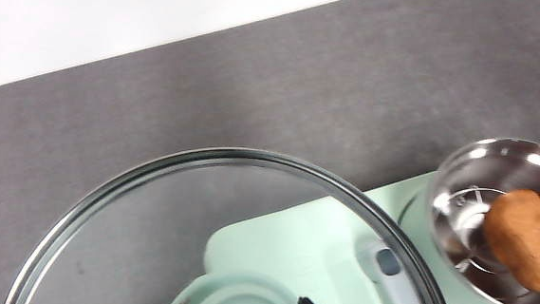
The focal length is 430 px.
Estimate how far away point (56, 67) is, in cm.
58.7
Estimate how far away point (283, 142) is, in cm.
54.7
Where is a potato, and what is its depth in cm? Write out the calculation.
Position in the image: (512, 225)
Edge pixels: (511, 191), (511, 273)
Span in pixels = 273 - 191 = 82 px
Physical span ≈ 7.1 cm
Distance = focal length * physical span / span in pixels = 430 * 7.1 / 82 = 37.2 cm
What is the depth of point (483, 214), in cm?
42.8
